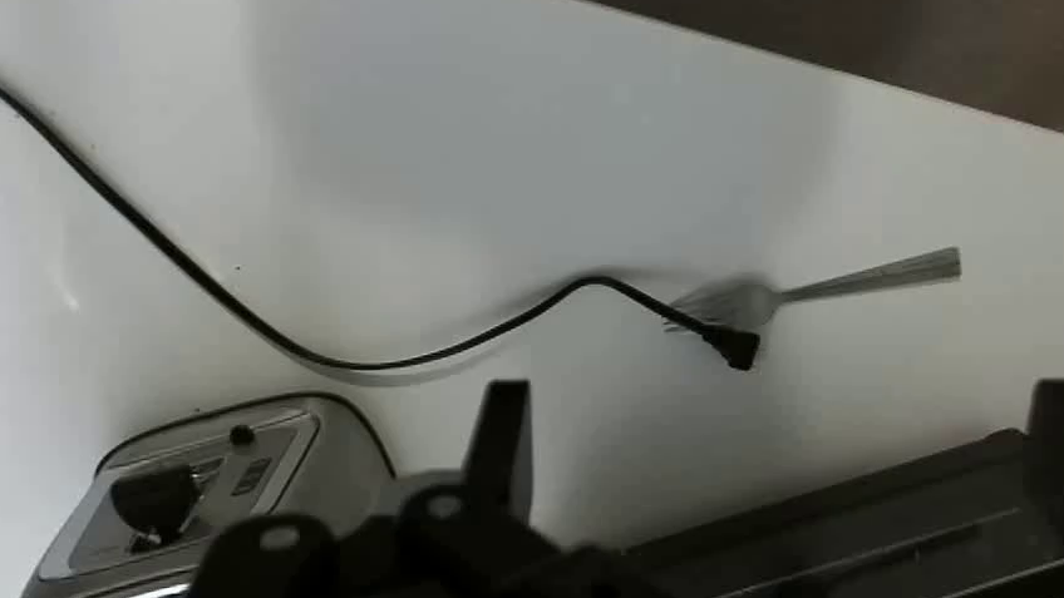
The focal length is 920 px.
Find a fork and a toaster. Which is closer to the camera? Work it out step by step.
Fork: at (737, 304), depth: about 60.3 cm
Toaster: at (280, 454), depth: about 50.1 cm
Comparison: 50.1 < 60.3
Closer to the camera: toaster
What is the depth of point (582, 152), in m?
0.571
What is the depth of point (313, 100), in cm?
54.5
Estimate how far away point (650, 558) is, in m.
0.601
